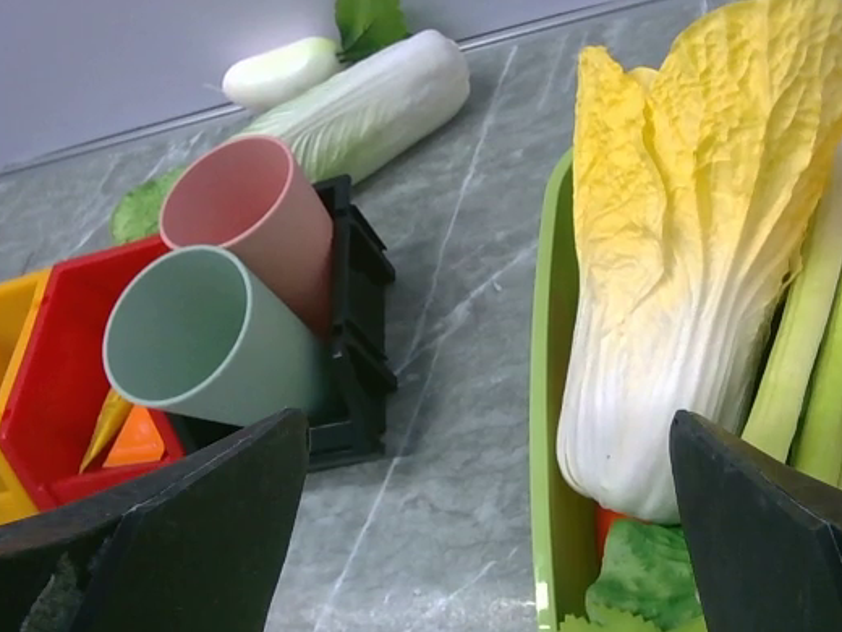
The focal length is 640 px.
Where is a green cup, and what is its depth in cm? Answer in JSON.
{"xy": [203, 345], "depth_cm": 36.2}
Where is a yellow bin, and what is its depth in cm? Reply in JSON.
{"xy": [8, 305], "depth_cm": 48.5}
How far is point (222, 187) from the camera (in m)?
0.392
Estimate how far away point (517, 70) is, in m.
0.544
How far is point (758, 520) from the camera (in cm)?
9.7
